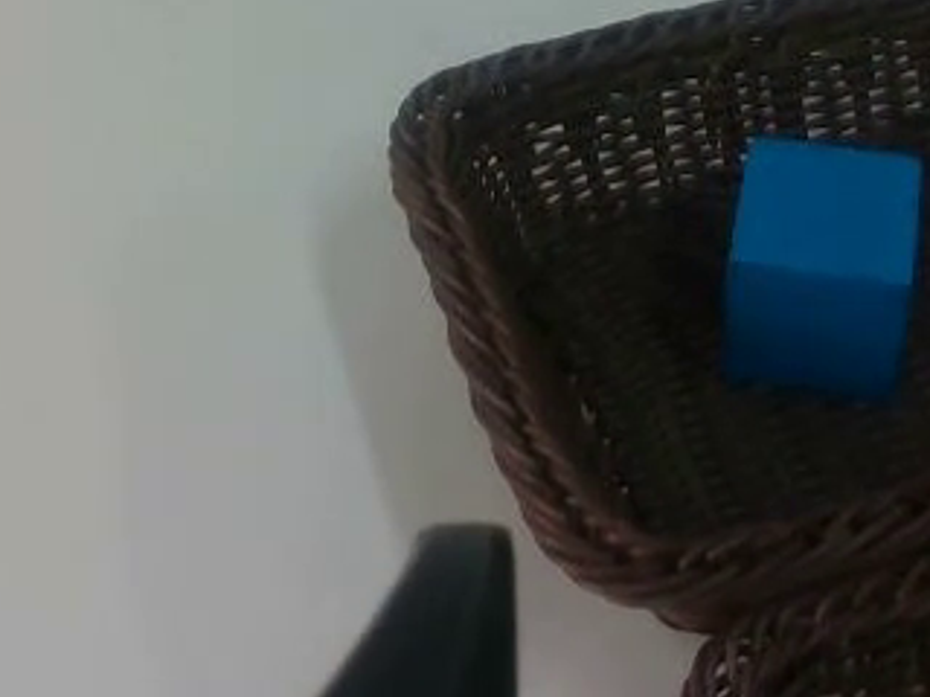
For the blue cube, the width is 0.048 m.
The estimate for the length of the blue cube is 0.069 m.
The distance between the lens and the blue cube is 0.480 m.
